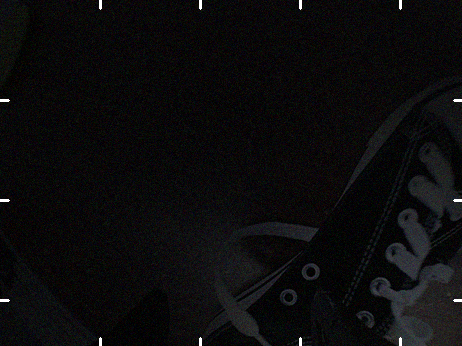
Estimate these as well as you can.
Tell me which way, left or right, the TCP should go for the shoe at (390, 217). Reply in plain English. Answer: Right.
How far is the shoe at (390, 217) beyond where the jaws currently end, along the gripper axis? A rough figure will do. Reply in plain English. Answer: 2 centimeters in the pointing direction.
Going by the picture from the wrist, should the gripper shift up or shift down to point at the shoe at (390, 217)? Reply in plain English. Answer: Needs to go up.
